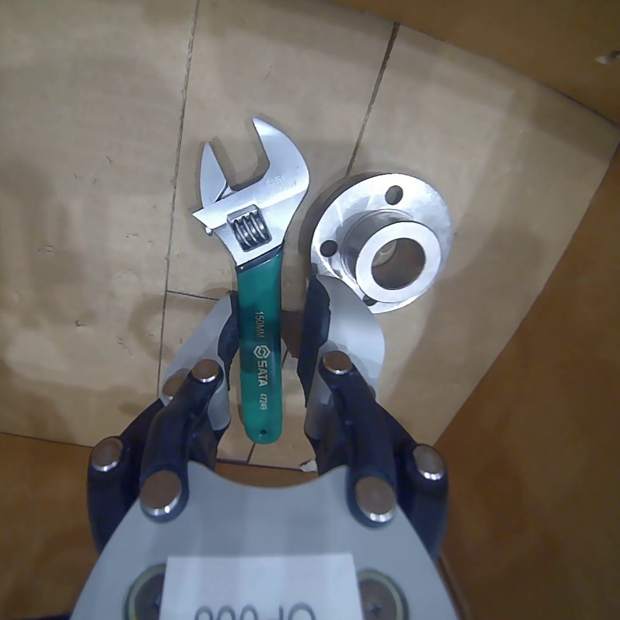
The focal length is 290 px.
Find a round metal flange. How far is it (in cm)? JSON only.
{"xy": [383, 234], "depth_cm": 9.6}
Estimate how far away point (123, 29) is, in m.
0.080
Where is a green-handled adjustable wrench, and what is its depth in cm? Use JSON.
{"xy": [250, 219], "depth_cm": 10.0}
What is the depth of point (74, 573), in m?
0.117
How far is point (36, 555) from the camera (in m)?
0.117
